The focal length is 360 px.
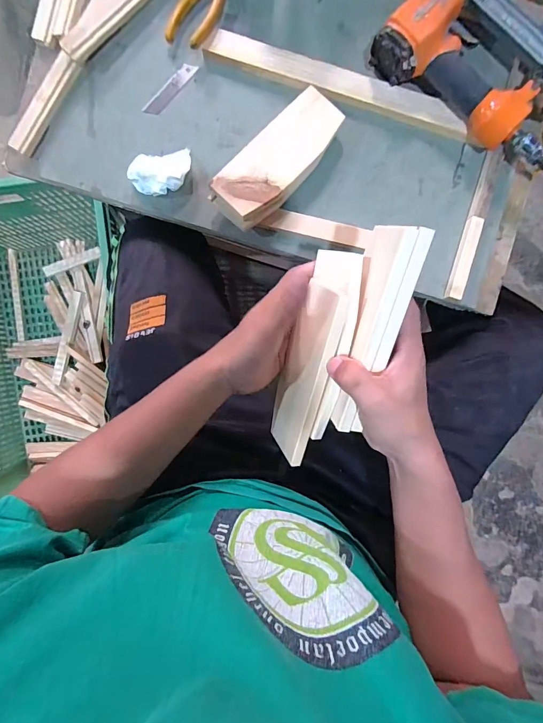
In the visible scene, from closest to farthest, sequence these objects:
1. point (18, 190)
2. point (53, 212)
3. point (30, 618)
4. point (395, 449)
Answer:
1. point (30, 618)
2. point (395, 449)
3. point (18, 190)
4. point (53, 212)

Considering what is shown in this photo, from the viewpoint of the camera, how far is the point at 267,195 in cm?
43.7

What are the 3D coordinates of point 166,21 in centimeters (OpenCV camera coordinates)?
(-13.2, -42.6, 45.4)

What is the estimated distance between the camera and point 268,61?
1.512ft

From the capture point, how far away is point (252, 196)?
17.13 inches

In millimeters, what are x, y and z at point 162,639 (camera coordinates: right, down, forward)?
(-60, 153, 199)

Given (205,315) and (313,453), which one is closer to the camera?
(313,453)

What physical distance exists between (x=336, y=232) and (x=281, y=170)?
0.10m

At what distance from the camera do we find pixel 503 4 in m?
0.44

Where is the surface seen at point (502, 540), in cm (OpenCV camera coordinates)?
(62.5, 48.3, 97.9)

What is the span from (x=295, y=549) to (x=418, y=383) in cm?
17.2

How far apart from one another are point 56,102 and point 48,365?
0.61 metres

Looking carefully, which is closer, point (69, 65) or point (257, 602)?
point (257, 602)

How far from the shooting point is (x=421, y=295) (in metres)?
0.48

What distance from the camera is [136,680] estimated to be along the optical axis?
178mm

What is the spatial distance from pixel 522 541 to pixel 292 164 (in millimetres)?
1111

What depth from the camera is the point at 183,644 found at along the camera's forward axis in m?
0.20

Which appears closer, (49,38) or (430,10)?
(430,10)

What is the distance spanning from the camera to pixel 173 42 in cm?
45.8

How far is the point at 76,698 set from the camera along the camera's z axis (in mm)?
167

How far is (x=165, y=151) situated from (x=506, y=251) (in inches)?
18.32

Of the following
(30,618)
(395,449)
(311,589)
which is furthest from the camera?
(395,449)

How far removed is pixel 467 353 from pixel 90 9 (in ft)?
2.12
